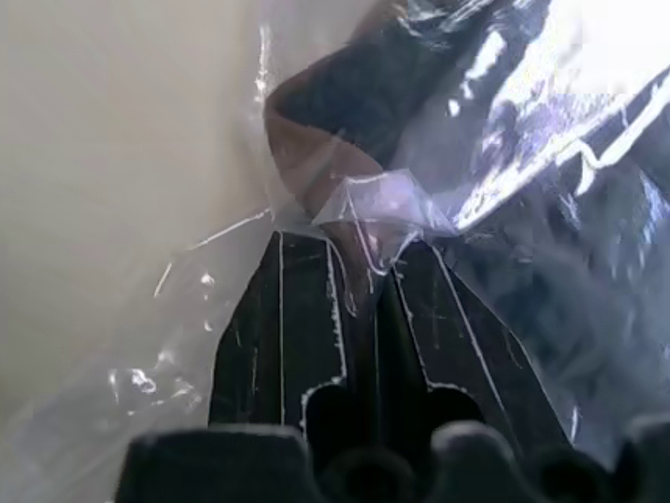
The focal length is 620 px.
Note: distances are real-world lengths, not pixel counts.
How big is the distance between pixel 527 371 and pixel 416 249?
0.029m

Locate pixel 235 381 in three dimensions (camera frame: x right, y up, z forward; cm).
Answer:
(-1.1, -1.4, 6.5)

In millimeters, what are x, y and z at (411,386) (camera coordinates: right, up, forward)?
(8, -15, 69)

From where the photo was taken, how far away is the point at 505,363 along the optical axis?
69mm

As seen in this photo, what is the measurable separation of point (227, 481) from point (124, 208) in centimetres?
6.5

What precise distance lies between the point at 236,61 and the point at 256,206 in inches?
1.17

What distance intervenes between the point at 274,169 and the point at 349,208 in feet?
0.067

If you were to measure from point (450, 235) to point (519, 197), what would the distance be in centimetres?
1.6

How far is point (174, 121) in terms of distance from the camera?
11.3 centimetres

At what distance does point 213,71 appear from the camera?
0.382 feet

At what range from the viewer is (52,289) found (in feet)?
0.336

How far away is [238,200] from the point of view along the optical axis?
11.2 cm

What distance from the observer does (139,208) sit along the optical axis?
0.109m

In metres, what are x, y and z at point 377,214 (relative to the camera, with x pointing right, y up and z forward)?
(0.007, 0.006, 0.100)

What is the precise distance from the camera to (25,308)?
0.331 ft

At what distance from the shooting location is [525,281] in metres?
0.106

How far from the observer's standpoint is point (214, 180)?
0.368 ft

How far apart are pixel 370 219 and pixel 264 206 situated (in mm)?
23
